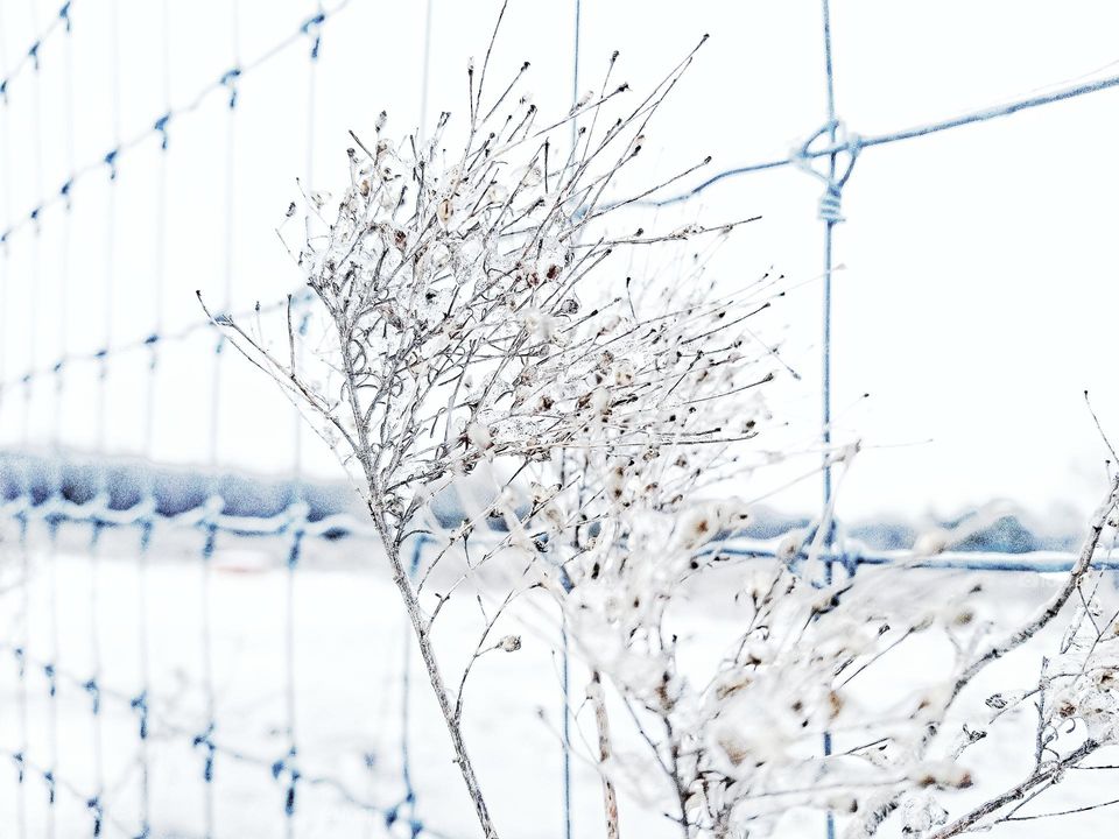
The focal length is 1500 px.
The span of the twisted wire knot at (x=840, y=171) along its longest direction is 0.040 meters.
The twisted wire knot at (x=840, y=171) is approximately 0.024 meters in width.
